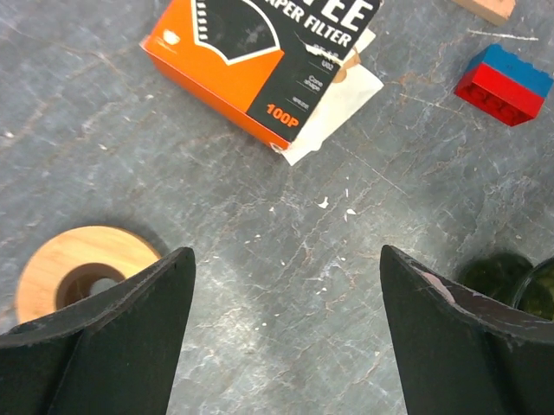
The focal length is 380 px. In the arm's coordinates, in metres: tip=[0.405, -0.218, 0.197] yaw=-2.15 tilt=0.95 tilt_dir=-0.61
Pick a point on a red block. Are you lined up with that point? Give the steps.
Red block: at (502, 98)
Where the gripper would land if lowered vertically: (280, 244)
Error right in the image: about 0.186 m
Error up in the image: about 0.121 m
Image right, in the arm's axes = (cos(yaw), sin(yaw)) = (cos(-2.15), sin(-2.15)) = (-0.547, -0.837)
Image up, in the arm's axes = (-sin(yaw), cos(yaw)) = (0.837, -0.547)
Move = error right * image right + error up * image up = 0.186 * (-0.547, -0.837) + 0.121 * (0.837, -0.547) = (0.000, -0.222) m
Target = tip + move = (0.405, -0.218) + (0.000, -0.222) = (0.405, -0.440) m
Distance to move = sqrt(0.000^2 + (-0.222)^2) = 0.222 m
Lined up (within 0.02 m)? 0.222 >= 0.02, so no
